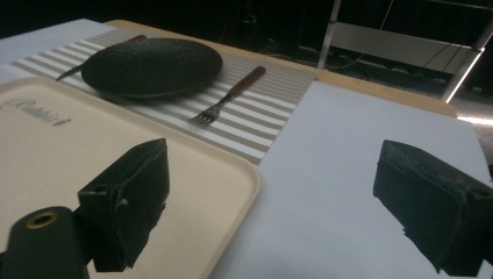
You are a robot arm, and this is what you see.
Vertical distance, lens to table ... 196mm
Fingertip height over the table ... 119mm
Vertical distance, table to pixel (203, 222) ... 0mm
